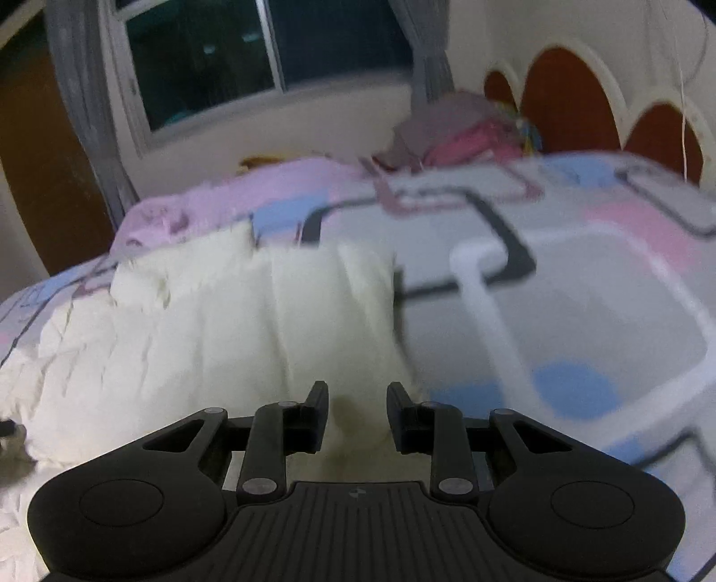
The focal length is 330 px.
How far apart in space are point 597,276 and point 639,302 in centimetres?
5.5

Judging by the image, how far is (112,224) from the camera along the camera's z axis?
1550 millimetres

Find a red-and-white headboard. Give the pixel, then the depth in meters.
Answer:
(568, 94), 0.916 meters

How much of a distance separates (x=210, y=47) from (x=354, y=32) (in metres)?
0.796

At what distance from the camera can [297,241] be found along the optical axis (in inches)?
16.70

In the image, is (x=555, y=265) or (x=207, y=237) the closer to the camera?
(x=555, y=265)

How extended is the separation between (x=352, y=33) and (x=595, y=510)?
6.635ft

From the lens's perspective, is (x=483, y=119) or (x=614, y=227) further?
(x=483, y=119)

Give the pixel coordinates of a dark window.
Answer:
(233, 45)

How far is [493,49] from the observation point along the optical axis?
1.320 m

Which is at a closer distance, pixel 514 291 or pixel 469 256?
pixel 514 291

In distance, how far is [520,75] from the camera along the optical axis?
3.842 ft

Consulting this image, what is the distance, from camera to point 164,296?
13.54 inches

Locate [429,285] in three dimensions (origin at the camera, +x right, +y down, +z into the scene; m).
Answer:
(0.065, -0.024, 0.310)

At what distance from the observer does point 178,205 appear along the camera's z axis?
0.716 metres

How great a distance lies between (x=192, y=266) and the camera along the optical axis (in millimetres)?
367

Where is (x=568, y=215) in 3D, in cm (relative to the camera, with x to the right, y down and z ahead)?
(28.2, -12.9, 37.8)

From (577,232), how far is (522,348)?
222mm

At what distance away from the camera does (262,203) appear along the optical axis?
654 millimetres

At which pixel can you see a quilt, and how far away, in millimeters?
(560,278), 287 millimeters
